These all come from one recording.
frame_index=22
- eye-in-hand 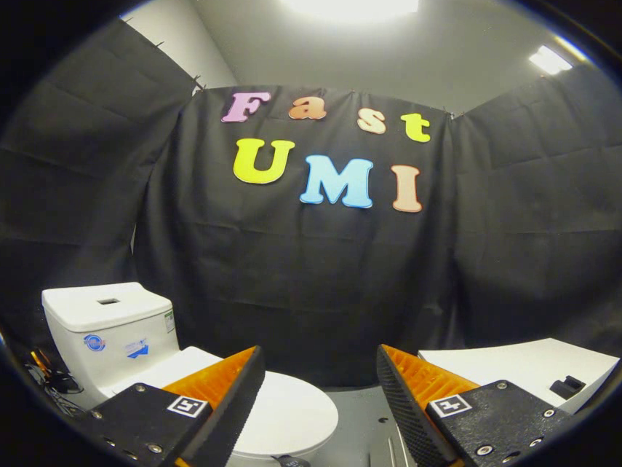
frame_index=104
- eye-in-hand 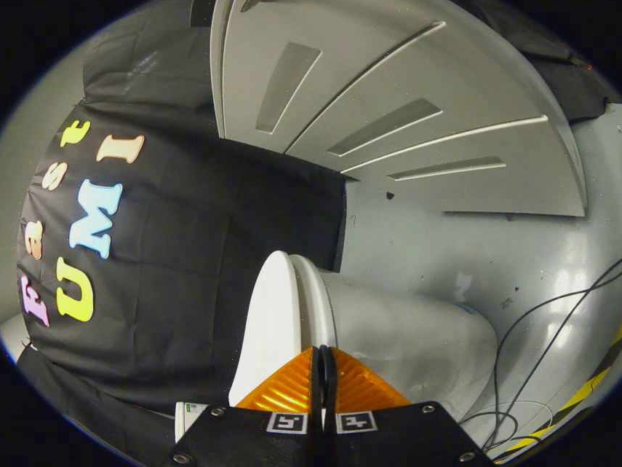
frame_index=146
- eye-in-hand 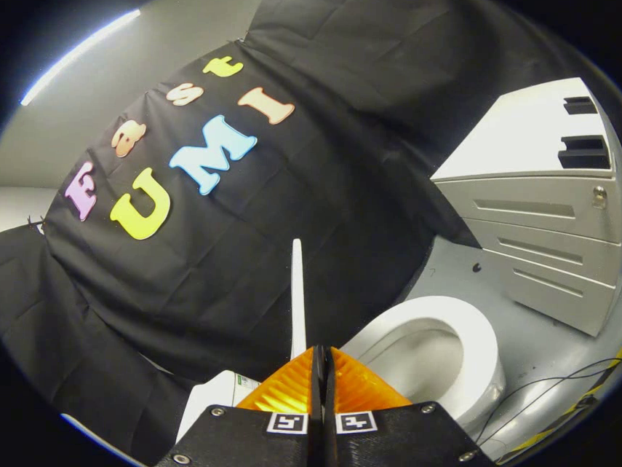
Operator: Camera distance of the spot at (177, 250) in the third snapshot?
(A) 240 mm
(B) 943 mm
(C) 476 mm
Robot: B
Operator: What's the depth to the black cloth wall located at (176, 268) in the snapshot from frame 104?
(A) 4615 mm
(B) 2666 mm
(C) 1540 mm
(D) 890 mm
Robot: D
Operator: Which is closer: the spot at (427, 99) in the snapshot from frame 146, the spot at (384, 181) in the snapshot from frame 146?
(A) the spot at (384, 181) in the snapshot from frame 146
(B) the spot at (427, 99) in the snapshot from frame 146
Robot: B
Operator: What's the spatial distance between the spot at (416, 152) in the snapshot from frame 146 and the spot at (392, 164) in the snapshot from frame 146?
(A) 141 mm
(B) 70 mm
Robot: A
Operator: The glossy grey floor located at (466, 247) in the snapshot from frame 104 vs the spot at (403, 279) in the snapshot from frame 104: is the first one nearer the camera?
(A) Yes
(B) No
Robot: A
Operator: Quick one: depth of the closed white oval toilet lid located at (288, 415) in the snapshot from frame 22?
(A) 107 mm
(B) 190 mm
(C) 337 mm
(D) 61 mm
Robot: C
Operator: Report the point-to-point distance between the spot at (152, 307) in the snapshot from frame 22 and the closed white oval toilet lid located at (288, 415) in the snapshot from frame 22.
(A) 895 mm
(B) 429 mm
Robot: B
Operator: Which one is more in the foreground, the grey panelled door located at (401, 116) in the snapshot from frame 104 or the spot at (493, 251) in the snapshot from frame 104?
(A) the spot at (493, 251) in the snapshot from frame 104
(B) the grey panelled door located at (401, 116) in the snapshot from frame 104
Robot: B
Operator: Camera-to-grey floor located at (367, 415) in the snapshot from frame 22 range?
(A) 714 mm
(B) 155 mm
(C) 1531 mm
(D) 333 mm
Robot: A
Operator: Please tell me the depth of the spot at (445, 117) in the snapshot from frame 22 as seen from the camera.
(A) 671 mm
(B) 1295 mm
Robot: B
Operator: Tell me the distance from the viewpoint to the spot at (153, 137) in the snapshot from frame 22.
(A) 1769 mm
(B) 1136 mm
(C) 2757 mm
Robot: B
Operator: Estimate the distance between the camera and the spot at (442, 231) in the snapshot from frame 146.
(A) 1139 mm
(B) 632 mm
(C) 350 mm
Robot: A
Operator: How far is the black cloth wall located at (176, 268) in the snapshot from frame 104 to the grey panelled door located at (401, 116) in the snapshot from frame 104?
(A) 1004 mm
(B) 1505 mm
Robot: A
